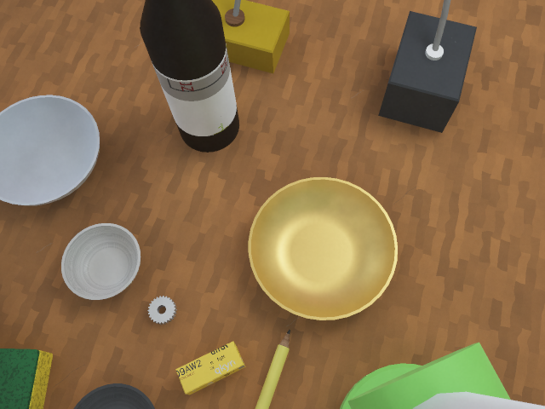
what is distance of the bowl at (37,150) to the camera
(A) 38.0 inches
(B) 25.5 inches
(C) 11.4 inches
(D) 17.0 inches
(B) 25.5 inches
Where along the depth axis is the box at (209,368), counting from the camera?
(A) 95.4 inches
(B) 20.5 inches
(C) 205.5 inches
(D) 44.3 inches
(B) 20.5 inches
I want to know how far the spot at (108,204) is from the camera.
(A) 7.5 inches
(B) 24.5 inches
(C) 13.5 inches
(B) 24.5 inches
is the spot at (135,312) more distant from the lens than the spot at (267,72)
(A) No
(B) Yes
(A) No
